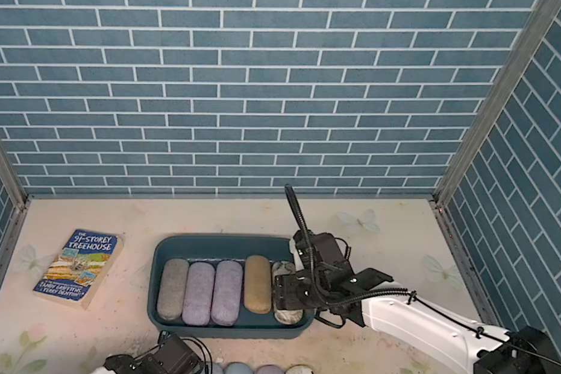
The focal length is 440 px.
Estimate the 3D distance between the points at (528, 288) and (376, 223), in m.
0.369
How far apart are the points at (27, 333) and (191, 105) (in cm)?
63.7
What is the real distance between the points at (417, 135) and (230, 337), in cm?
69.1
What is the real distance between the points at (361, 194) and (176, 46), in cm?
67.2
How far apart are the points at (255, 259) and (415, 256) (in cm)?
40.8
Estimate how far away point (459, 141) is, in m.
1.142
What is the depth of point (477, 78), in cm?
100.0
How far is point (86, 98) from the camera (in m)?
1.036
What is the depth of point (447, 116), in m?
1.075
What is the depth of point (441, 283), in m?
1.076
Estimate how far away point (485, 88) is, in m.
1.020
